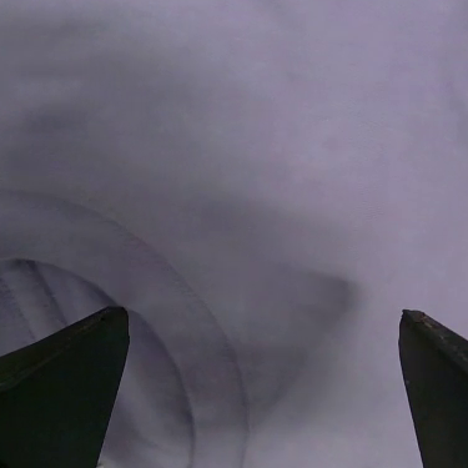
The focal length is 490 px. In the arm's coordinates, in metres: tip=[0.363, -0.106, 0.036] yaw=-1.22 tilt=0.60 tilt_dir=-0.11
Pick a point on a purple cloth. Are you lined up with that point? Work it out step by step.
Purple cloth: at (265, 155)
Where the gripper would land if lowered vertically: (245, 293)
Error right in the picture ≈ 0.007 m
Error up in the picture ≈ 0.046 m
Picture right, in the arm's axes = (cos(yaw), sin(yaw)) = (cos(-1.22), sin(-1.22)) = (0.344, -0.939)
Picture up, in the arm's axes = (-sin(yaw), cos(yaw)) = (0.939, 0.344)
Move = error right × picture right + error up × picture up = 0.007 × (0.344, -0.939) + 0.046 × (0.939, 0.344) = (0.046, 0.009) m
New position = tip + move = (0.363, -0.106) + (0.046, 0.009) = (0.409, -0.097) m
Distance to move = √(0.046² + 0.009²) = 0.047 m
Lined up (within 0.02 m)? 0.047 ≥ 0.02, so no
